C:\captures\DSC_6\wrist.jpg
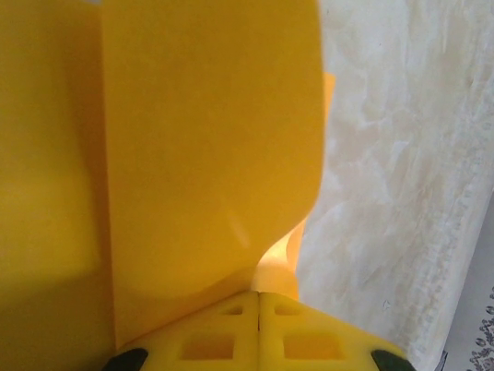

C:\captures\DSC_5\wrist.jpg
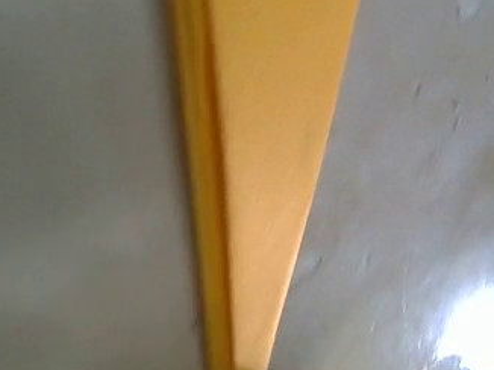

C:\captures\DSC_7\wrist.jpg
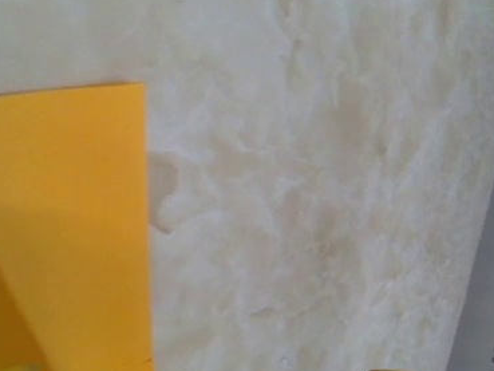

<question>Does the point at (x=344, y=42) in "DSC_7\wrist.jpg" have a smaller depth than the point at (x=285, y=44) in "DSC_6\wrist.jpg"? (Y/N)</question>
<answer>N</answer>
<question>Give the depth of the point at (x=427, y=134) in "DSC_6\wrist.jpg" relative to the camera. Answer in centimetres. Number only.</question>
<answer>18.5</answer>
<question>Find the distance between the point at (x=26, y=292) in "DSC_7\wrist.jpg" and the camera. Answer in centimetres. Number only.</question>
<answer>14.5</answer>
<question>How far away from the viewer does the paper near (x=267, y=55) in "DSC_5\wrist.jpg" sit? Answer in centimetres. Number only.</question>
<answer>7.6</answer>
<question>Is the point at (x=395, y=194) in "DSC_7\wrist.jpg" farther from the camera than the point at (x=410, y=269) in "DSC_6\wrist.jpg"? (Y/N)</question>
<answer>Y</answer>
